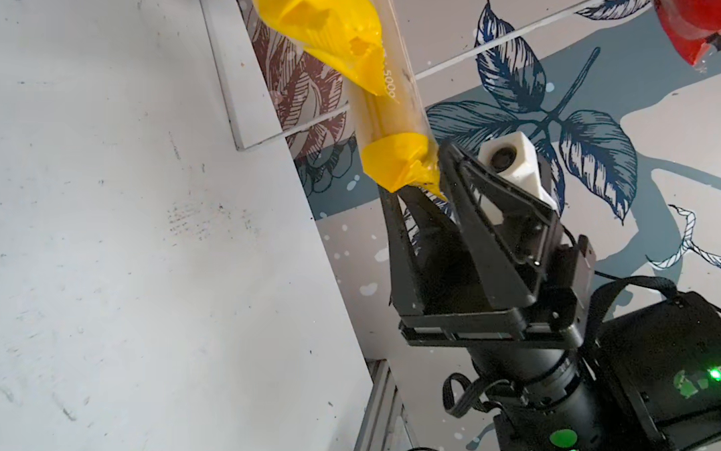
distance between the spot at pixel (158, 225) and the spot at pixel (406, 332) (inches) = 7.0
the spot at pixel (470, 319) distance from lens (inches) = 9.4
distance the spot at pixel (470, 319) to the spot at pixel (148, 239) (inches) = 8.1
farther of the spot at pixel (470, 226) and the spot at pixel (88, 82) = spot at pixel (88, 82)
